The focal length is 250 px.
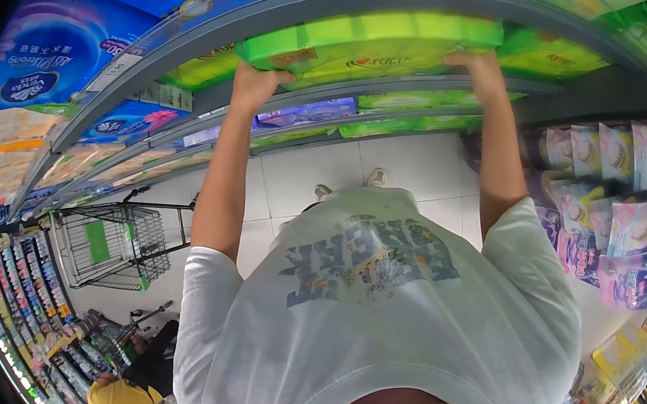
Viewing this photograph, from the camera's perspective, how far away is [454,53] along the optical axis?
0.876 feet

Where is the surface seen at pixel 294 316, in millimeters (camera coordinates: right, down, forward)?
(-29, 108, 213)

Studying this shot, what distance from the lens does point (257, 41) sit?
231 mm

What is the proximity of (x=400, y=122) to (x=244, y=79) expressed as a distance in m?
0.887

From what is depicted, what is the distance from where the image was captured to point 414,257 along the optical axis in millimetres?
247

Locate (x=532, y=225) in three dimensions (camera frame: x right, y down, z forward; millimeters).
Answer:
(274, 30, 234)

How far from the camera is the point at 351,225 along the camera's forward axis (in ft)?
1.065

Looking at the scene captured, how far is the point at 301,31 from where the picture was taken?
0.743 ft

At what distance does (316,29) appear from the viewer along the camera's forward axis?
0.224 meters

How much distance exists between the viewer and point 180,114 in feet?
1.710

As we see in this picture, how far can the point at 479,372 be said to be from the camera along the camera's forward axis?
126mm

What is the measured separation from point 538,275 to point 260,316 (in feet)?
0.948

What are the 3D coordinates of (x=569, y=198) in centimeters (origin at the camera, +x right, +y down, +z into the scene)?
(64.0, -1.6, 39.5)

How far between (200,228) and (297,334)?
197 mm

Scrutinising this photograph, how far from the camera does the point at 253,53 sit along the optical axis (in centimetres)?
23.6

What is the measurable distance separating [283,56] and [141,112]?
397 mm
